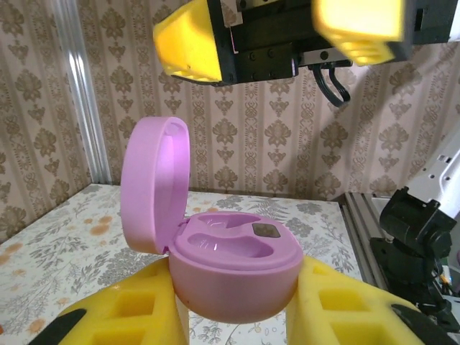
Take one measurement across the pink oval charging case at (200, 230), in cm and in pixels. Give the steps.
Real size ≈ 5.6 cm
Edge pixels: (125, 153), (279, 311)
Size in the image = √((279 - 125)² + (311 - 153)²) = 221 px
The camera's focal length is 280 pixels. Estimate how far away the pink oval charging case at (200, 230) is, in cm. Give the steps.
Depth = focal length × real size / size in the image = 280 × 5.6 / 221 = 7.1 cm
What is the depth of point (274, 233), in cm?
8.7
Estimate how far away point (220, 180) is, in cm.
81.4
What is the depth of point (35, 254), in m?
0.539
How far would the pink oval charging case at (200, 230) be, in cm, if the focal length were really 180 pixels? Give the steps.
Depth = focal length × real size / size in the image = 180 × 5.6 / 221 = 4.6 cm
